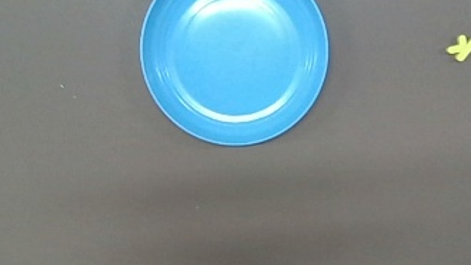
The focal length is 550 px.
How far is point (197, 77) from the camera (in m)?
0.60
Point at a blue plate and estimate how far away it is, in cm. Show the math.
Location: (235, 51)
Endpoints: (139, 51), (328, 51)
Span in the image = 328 - 139 = 189 px
Actual span: about 19.9 cm
Depth = focal length * actual span / span in the image = 550 * 19.9 / 189 = 57.9 cm
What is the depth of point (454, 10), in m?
0.59
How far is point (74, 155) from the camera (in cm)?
62.1
